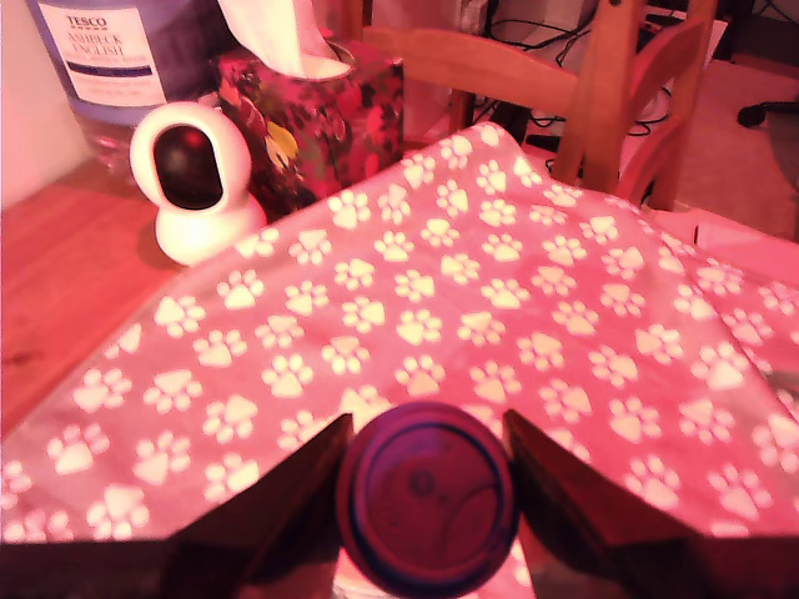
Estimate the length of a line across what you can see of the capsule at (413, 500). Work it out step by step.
True size ≈ 3.4 cm
Endpoints: (335, 500), (514, 500)
Size in pixels = 514 − 335 = 179 px
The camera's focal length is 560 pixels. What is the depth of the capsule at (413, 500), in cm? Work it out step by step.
Depth = focal length × true size ÷ size in pixels = 560 × 3.4 ÷ 179 = 10.6 cm
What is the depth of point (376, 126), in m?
0.436
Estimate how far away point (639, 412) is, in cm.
36.5
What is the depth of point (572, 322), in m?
0.415
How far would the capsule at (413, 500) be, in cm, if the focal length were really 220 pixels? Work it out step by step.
Depth = focal length × true size ÷ size in pixels = 220 × 3.4 ÷ 179 = 4.2 cm
